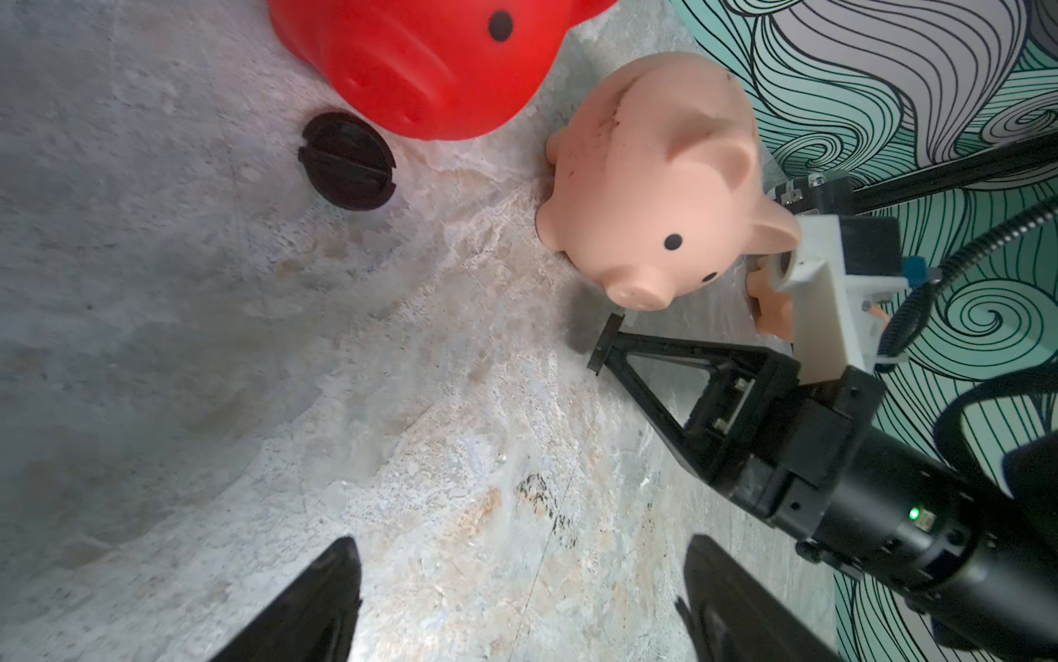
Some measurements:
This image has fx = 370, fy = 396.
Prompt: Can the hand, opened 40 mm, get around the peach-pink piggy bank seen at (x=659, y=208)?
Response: no

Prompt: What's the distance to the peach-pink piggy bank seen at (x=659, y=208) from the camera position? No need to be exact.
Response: 6 in

